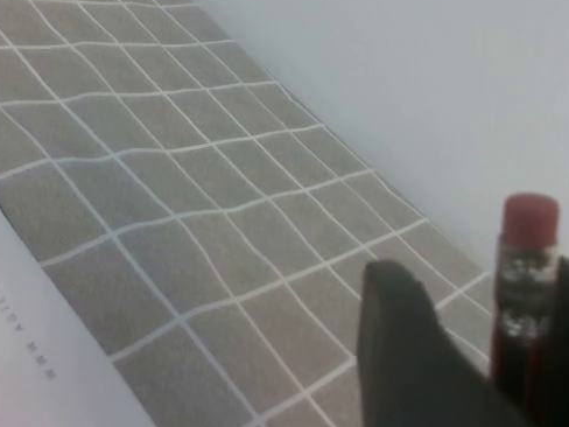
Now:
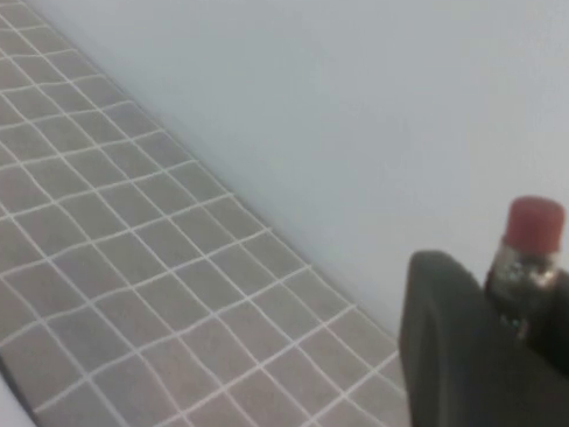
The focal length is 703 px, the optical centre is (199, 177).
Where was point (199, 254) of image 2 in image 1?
[245, 134]
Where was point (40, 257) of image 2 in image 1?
[50, 97]
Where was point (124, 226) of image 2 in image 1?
[154, 88]
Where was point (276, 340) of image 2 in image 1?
[342, 239]
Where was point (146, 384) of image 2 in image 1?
[188, 257]
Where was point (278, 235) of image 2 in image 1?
[334, 133]
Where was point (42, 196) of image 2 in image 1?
[54, 37]
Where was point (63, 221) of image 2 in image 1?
[80, 66]
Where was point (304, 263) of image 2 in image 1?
[366, 166]
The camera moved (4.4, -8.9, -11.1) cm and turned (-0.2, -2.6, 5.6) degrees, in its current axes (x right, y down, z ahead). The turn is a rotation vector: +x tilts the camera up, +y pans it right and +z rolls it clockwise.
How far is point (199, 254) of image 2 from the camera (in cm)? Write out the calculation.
In image 1: (245, 134)
Lens distortion: small
With the camera's turn undone = (245, 134) rotated by (0.2, 2.6, -5.6) degrees = (273, 126)
Disparity in y = 126 - 254 = -128 px
Pixels from centre = 126 - 177 = -51 px
Depth = (focal length * move down - pixels from centre * move ahead) / disparity = (703 * (-8.9) - (-51) * (-11.1)) / (-128) = (-6256.7 - 566.1) / (-128) = -6822.8 / (-128) = 53.3 cm
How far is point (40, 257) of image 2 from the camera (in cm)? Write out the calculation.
In image 1: (50, 97)
Lens distortion: small
With the camera's turn undone = (50, 97) rotated by (0.2, 2.6, -5.6) degrees = (76, 108)
Disparity in y = 108 - 257 = -149 px
Pixels from centre = 108 - 177 = -69 px
Depth = (focal length * move down - pixels from centre * move ahead) / disparity = (703 * (-8.9) - (-69) * (-11.1)) / (-149) = (-6256.7 - 765.9) / (-149) = -7022.6 / (-149) = 47.1 cm
